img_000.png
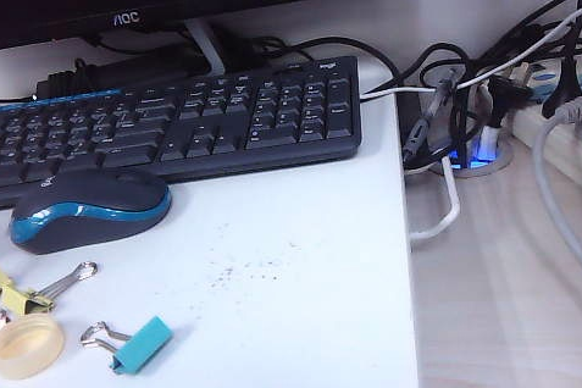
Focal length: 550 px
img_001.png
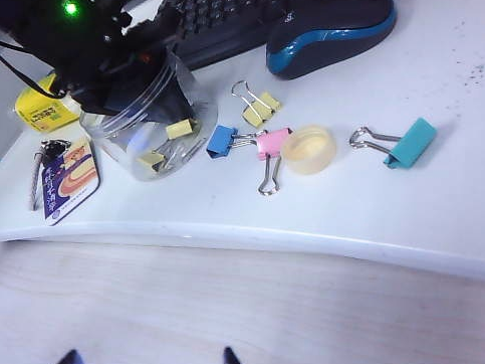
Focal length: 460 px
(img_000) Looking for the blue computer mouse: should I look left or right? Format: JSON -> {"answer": "left"}
